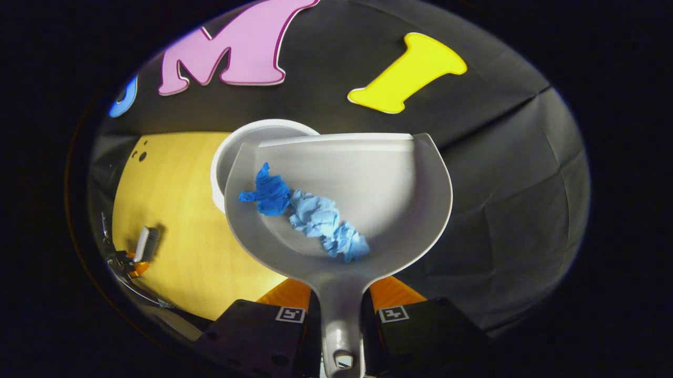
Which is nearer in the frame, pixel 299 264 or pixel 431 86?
pixel 299 264

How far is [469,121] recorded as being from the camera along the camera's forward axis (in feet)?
0.735

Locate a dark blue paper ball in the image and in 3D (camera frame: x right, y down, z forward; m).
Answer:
[269,191], at (-0.068, -0.001, 0.158)

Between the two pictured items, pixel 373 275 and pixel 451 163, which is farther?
pixel 451 163

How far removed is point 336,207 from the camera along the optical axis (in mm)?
160

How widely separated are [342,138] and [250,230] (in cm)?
13.4

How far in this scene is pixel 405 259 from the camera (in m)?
0.112

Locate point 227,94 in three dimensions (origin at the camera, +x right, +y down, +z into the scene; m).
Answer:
(-0.181, -0.184, 0.184)

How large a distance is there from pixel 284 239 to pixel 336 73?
0.240m

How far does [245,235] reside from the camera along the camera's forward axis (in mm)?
120

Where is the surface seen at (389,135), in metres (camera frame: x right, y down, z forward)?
(0.054, -0.068, 0.159)

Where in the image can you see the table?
(173, 210)

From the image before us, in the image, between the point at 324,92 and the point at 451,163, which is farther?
the point at 451,163

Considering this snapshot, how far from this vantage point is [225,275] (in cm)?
28.4

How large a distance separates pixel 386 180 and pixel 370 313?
0.132 m

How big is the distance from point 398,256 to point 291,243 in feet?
0.322

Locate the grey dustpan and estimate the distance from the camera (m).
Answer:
(378, 173), 0.161 m

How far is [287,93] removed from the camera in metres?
0.211

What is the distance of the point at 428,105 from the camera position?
0.710 ft

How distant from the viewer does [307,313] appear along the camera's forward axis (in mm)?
69
